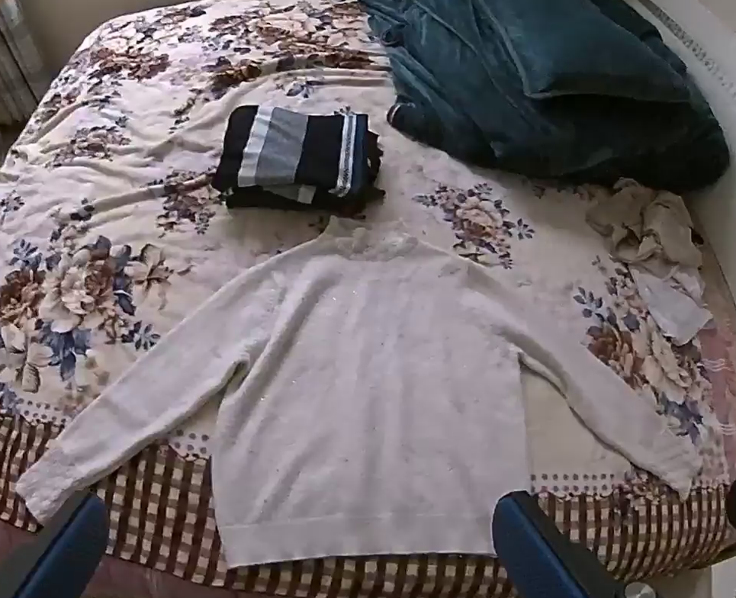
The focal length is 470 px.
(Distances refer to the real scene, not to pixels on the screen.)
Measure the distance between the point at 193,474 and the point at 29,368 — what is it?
1.218 ft

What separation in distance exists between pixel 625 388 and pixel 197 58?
132.8 centimetres

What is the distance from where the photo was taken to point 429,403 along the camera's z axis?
0.69 m

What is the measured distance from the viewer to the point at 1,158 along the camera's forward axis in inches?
64.85

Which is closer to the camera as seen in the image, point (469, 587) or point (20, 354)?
point (469, 587)

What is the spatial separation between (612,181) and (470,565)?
35.37 inches

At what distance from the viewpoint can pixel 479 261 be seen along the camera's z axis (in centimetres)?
85.6

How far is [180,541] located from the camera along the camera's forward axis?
53.9cm

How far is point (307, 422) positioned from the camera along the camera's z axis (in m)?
0.65

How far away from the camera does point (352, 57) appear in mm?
1157

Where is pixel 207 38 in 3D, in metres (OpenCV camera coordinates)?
(-0.455, -0.823, 1.226)

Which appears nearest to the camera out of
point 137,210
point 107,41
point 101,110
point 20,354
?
point 20,354

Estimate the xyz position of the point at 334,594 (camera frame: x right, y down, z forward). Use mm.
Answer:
(-34, 398, 544)

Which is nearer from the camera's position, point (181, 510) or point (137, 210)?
point (181, 510)

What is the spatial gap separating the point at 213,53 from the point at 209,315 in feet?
2.90

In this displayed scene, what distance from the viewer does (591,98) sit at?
0.86 meters

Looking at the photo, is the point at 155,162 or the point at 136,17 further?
the point at 136,17

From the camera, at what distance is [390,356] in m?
0.73

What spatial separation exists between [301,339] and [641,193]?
2.803 feet

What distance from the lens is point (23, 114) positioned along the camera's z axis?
1.70 metres

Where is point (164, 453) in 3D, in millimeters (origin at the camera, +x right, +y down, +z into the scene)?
(-290, 219, 600)

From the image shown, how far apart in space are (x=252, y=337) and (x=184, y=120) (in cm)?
62.1

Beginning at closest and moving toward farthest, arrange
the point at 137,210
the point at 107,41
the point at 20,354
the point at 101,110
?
the point at 20,354, the point at 137,210, the point at 101,110, the point at 107,41
